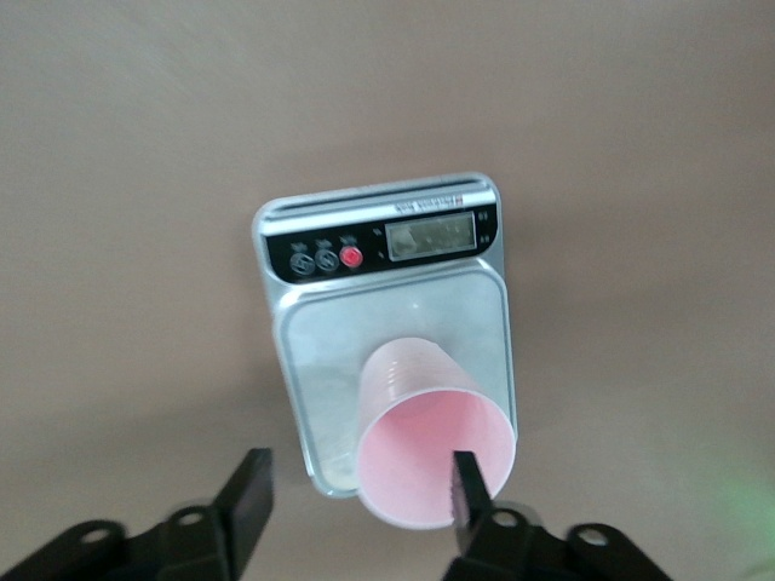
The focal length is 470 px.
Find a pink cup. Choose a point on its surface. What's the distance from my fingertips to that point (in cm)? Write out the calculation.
Where the fingertips would meet: pixel (361, 472), depth ≈ 16.4 cm
Pink cup: pixel (424, 410), depth ≈ 29.0 cm
Forward = object depth - fingertip depth = 29.0 - 16.4 = 12.6 cm
Right of the fingertips ≈ 3.1 cm
Down from the fingertips ≈ 0.9 cm
Distance = √(forward² + right² + down²) = √(12.6² + 3.1² + 0.9²) = 13.0 cm
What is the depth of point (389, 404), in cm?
21.4
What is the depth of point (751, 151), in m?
0.320
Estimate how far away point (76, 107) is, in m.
0.248
